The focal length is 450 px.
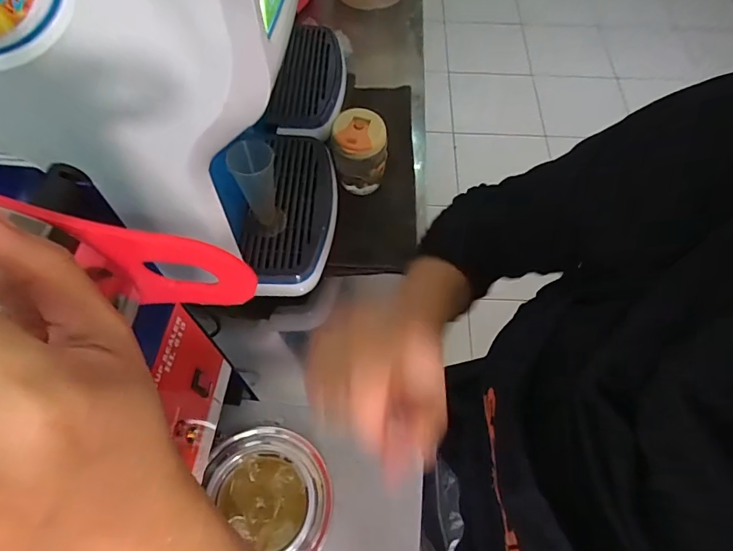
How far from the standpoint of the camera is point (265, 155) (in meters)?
0.524

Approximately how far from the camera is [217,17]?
0.810 feet

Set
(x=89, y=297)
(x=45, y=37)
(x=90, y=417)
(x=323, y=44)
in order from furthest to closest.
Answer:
(x=323, y=44) → (x=45, y=37) → (x=89, y=297) → (x=90, y=417)

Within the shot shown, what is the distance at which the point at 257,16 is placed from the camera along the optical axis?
270 mm

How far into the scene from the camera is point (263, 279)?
1.870 ft

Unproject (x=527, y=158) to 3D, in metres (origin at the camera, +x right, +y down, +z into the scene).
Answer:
(0.687, -0.498, 1.921)

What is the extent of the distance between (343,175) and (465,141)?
1327 millimetres

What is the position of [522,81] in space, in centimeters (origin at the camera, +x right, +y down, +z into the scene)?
(73.8, -91.3, 212.9)

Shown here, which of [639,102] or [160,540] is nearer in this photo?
[160,540]

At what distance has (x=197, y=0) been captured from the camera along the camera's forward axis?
23.6 cm

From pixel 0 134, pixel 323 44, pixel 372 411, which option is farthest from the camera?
pixel 323 44

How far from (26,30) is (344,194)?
0.481 meters

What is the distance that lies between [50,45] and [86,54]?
0.059ft

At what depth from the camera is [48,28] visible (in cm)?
25.1

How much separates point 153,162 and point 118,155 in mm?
24

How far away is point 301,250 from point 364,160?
0.163m

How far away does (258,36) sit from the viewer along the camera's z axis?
0.278 metres

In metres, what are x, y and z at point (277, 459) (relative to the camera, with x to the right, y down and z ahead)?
(-0.080, 0.165, 0.406)

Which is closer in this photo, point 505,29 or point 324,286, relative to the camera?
point 324,286

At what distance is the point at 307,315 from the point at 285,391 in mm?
137

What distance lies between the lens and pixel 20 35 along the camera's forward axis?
10.04 inches

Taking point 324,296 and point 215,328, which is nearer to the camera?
point 215,328

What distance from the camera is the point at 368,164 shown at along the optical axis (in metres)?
0.651
